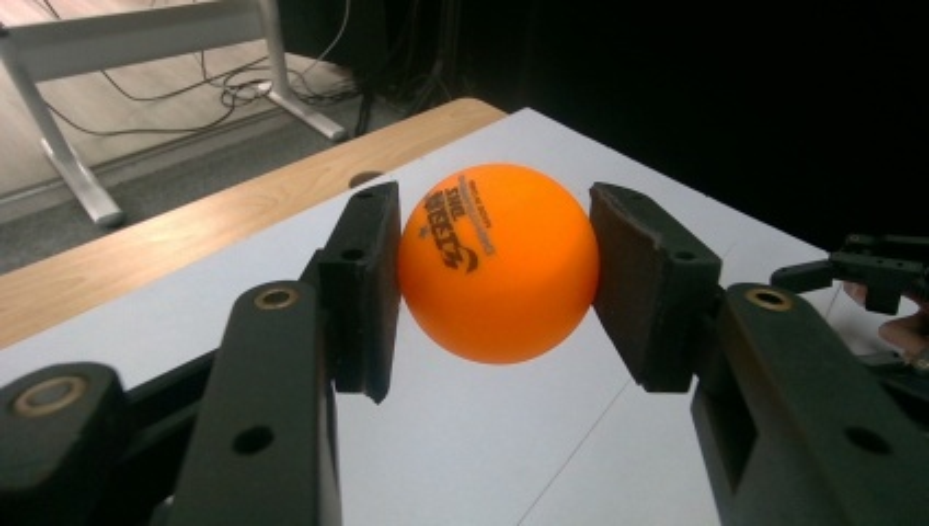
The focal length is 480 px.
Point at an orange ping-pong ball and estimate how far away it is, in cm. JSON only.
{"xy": [498, 264], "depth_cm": 9.1}
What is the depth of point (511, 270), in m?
0.09
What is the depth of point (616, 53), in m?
1.23
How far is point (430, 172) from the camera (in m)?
0.50
